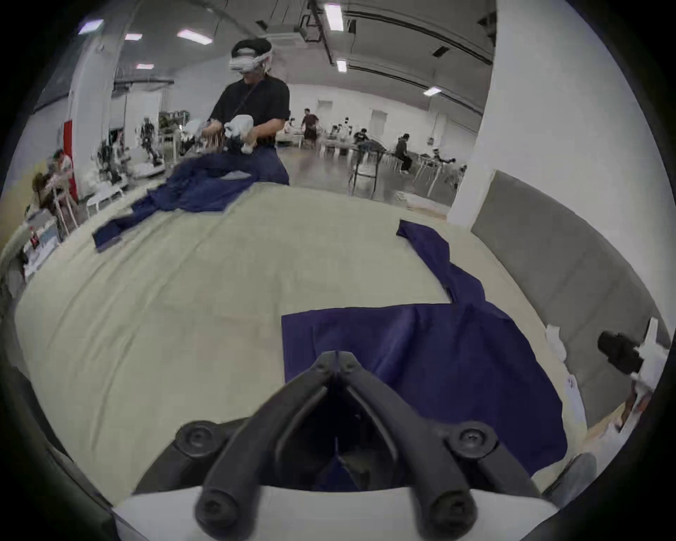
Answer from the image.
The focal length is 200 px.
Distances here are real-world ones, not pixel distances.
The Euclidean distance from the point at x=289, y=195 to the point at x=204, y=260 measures 19.6 inches.
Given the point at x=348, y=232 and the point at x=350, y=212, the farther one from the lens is the point at x=350, y=212.
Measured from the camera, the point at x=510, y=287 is 22.2 inches away.
